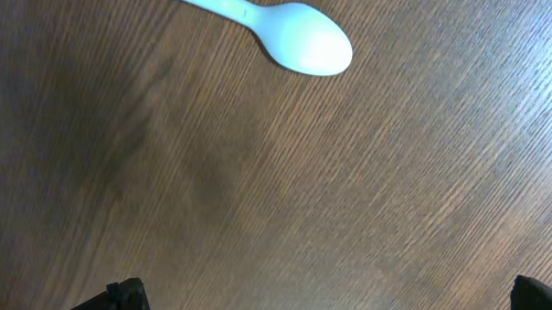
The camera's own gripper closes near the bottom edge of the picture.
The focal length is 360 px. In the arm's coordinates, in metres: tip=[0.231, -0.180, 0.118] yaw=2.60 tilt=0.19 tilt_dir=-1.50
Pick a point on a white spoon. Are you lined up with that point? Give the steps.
White spoon: at (305, 41)
Where the gripper would land: (344, 169)
Error right in the image ≈ -0.023 m
Error up in the image ≈ 0.073 m
Image right, in the arm's axes = (cos(yaw), sin(yaw)) = (cos(2.60), sin(2.60)) = (-0.857, 0.516)
Image up, in the arm's axes = (-sin(yaw), cos(yaw)) = (-0.516, -0.857)
Move = error right * image right + error up * image up = -0.023 * (-0.857, 0.516) + 0.073 * (-0.516, -0.857) = (-0.018, -0.074) m
New position = tip + move = (0.231, -0.180) + (-0.018, -0.074) = (0.213, -0.254) m
Length of the move = sqrt((-0.018)^2 + (-0.074)^2) = 0.076 m
Lined up (within 0.02 m)? 0.076 >= 0.02, so no
